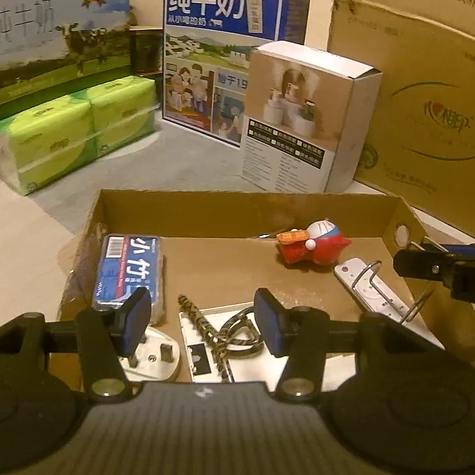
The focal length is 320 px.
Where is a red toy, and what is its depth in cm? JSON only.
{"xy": [321, 243], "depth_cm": 29.8}
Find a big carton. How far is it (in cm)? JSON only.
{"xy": [218, 18], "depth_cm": 41.9}
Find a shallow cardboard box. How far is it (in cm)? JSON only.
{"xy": [213, 262], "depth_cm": 32.2}
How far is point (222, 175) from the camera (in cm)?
45.4
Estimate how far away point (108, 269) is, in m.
0.264
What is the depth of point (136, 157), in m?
0.481
